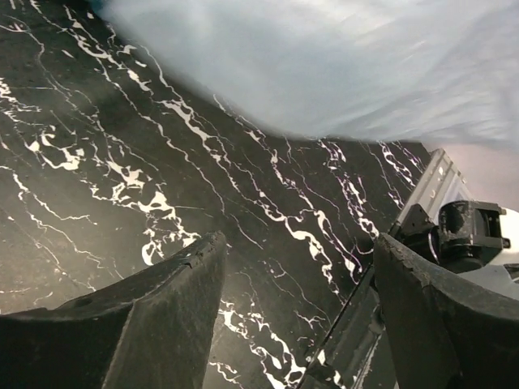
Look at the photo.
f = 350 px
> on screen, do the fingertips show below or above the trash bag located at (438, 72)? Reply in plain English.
The fingertips appear below the trash bag located at (438, 72) in the photo.
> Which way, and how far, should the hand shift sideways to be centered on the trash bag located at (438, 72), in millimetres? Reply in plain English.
That's 103 mm to the right.
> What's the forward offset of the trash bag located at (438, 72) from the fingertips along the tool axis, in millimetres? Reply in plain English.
It's 158 mm.
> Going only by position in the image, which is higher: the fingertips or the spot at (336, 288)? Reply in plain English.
The fingertips are higher in the image.
